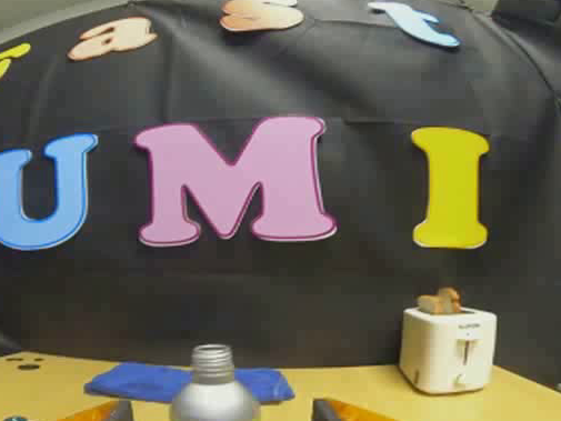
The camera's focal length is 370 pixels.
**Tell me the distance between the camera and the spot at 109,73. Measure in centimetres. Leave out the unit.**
67.4

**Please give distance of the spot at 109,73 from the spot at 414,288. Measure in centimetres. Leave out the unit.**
80.9

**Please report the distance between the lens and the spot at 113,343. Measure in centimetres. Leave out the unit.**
59.1

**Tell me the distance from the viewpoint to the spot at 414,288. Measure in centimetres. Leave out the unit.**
63.2

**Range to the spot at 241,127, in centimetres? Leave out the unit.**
65.3

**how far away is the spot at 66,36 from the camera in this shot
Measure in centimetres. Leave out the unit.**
69.3

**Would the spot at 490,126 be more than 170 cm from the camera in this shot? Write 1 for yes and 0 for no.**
0

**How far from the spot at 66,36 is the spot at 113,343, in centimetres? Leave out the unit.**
86.9

